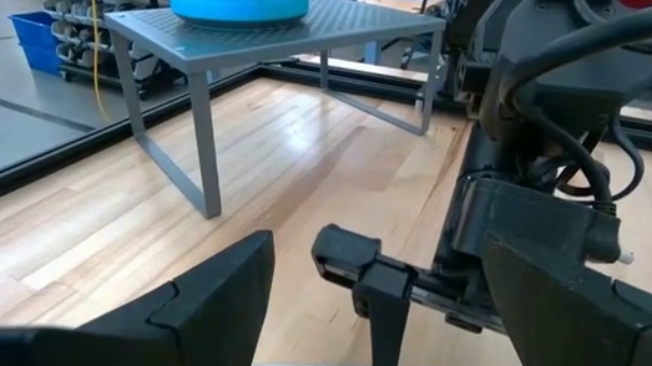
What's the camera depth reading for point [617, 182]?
Roughly 46.0 centimetres.

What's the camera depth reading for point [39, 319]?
Roughly 29.3 centimetres.

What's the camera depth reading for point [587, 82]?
Roughly 15.9 centimetres.

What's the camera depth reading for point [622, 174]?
Roughly 47.5 centimetres.

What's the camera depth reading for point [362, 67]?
Roughly 77.8 centimetres.

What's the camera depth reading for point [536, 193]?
Roughly 15.7 centimetres.

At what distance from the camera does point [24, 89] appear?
About 308.1 centimetres from the camera.

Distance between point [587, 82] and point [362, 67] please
approx 64.6 centimetres

